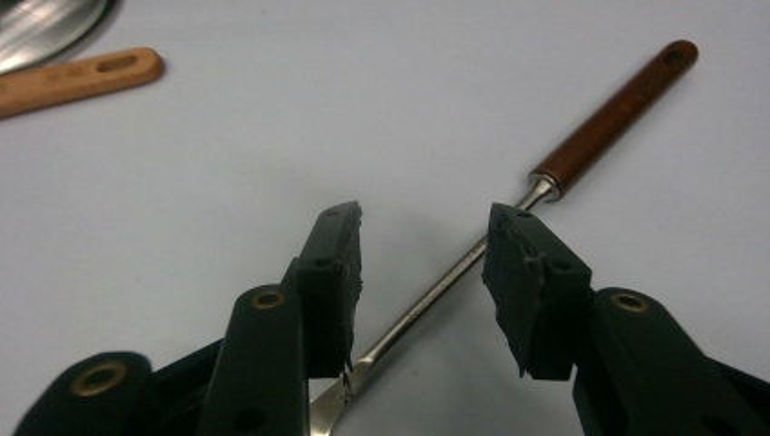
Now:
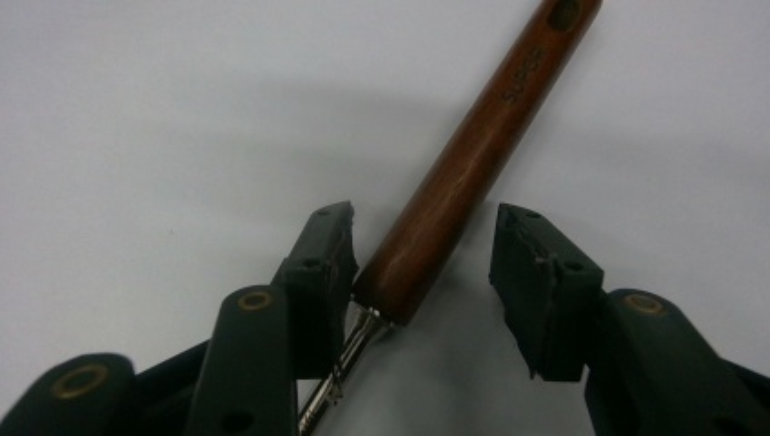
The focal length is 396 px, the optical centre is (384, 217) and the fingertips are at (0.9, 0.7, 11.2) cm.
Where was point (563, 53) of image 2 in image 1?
[671, 79]
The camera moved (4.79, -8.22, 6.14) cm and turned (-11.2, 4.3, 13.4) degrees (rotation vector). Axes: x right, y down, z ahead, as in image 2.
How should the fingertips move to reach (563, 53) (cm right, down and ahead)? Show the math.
In image 1: (671, 79)
Lens distortion: small
With the camera's turn undone = (671, 79) rotated by (11.2, -4.3, -13.4) degrees = (606, -71)
Disparity in y = -71 − 53 = -124 px
Pixels from centre = -71 − 217 = -288 px
Depth = (focal length × move down − pixels from centre × move ahead) / disparity = (396 × (-8.22) − (-288) × 6.14) / (-124) = (-3255.12 − (-1768.32)) / (-124) = -1486.8 / (-124) = 12.0 cm
Right of the camera = (x − centre x) × depth / focal length = (563 − 384) × 12.0 / 396 = 5.4 cm
Down from the camera = (y − centre y) × depth / focal length = (53 − 217) × 12.0 / 396 = -5.0 cm
From the fingertips = (right, down, depth) − fingertips = (5.4, -5.0, 12.0) − (0.9, 0.7, 11.2) = (4.5, -5.7, 0.8) cm
Between the fingers? no
